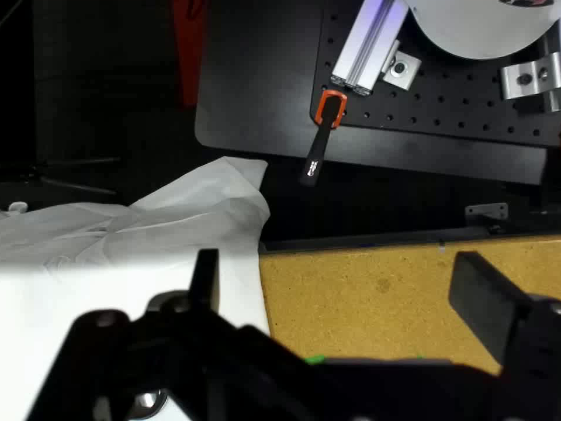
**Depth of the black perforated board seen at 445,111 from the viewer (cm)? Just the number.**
49.6

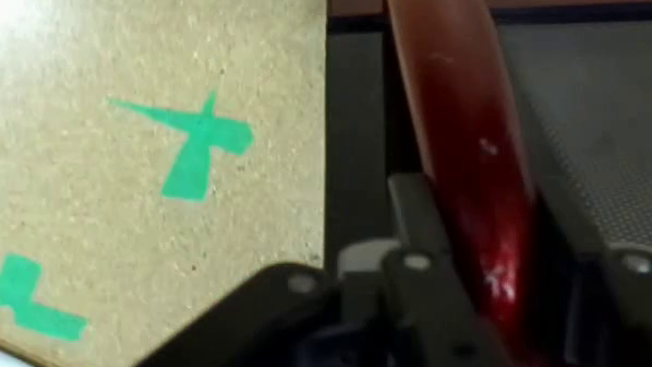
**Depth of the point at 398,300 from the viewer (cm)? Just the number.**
11.6

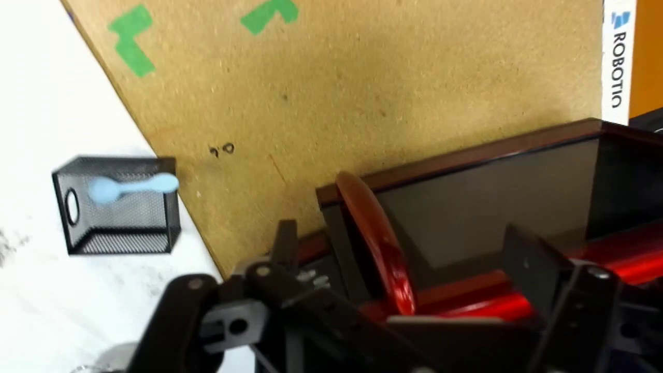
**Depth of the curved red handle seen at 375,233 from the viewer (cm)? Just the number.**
30.5

